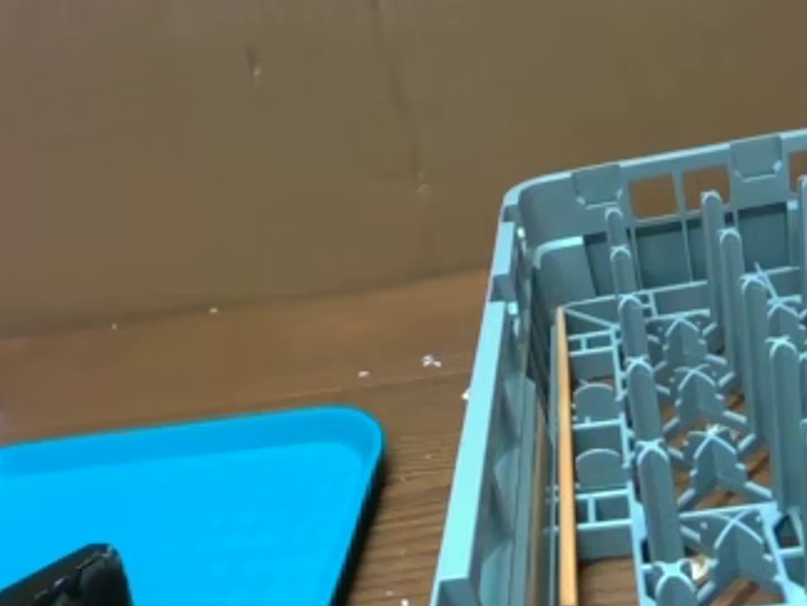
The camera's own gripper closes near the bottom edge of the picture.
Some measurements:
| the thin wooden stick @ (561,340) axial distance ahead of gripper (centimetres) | 35 |
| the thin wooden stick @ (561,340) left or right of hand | right |
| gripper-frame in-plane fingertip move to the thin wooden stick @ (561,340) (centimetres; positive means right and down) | [3, 15] |
